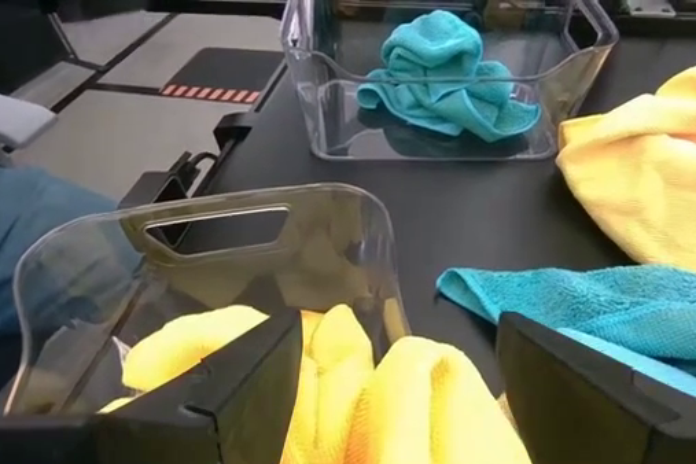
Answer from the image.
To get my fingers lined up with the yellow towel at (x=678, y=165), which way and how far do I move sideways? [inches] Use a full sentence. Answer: The left-right offset of the yellow towel at (x=678, y=165) with respect to the end effector is 7.7 inches right.
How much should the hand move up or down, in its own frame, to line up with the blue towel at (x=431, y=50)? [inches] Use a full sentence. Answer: The TCP, moving up or down in the gripper's frame to center on the blue towel at (x=431, y=50), needs to go 3.3 inches up.
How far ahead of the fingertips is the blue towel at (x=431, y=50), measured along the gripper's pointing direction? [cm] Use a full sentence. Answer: In the pointing direction, the distance still to close between the jaws and the blue towel at (x=431, y=50) is 33.3 centimetres.
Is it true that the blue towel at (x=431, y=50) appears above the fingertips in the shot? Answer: Yes.
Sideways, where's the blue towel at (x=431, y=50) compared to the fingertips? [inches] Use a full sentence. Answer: Measured sideways from the fingers, the position of the blue towel at (x=431, y=50) is 2.0 inches right.
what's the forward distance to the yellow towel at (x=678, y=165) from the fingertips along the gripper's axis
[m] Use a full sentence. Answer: The fingertips would draw level with the yellow towel at (x=678, y=165) after a forward move of 0.193 metres.
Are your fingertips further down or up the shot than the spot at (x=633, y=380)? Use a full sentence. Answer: In the shot, the fingertips appear further up.
